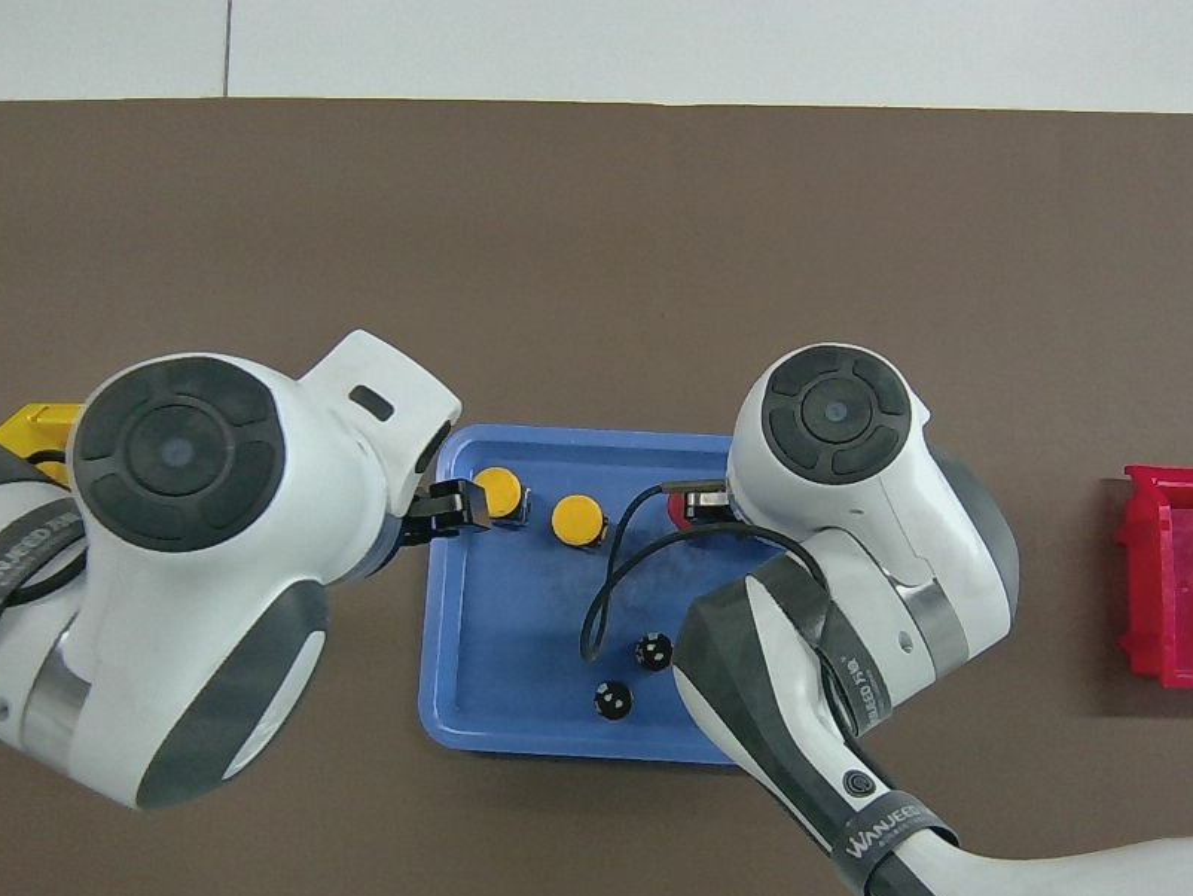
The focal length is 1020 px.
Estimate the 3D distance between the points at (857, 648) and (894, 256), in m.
0.514
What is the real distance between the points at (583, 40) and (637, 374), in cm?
30.9
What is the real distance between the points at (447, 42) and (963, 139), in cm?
46.6
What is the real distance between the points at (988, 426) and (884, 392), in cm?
44.6
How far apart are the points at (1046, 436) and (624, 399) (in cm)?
36.3
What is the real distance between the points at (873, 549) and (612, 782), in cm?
42.5
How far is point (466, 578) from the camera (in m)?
0.849
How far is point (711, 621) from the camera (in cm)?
49.6
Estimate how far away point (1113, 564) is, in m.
0.847
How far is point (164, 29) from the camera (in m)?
0.912
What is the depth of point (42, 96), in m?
0.910
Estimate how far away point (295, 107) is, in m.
0.893
